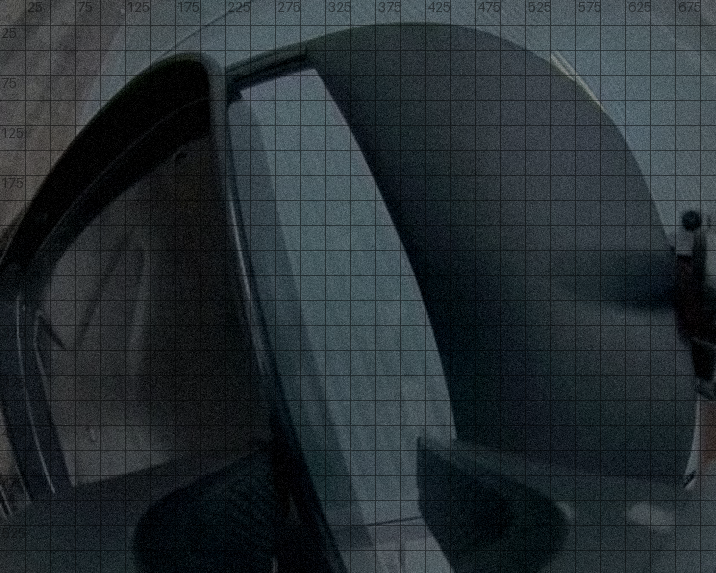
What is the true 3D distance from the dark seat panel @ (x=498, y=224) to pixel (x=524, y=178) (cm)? About 7.3 cm.
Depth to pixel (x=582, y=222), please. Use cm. Roughly 24.0 cm from the viewpoint.
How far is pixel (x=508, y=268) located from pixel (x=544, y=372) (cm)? ~11.2 cm
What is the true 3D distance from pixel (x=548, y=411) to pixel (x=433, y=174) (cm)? About 27.8 cm apart.
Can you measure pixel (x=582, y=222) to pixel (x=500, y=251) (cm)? About 11.7 cm, straight-line.
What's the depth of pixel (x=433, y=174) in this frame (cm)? Its depth is about 27.1 cm.
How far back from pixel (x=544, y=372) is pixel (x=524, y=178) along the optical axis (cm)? Depth difference is 4.3 cm.
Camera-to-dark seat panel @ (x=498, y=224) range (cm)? 25.2 cm.
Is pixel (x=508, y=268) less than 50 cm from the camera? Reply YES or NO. YES
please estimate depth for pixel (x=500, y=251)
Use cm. It's about 24.7 cm away.
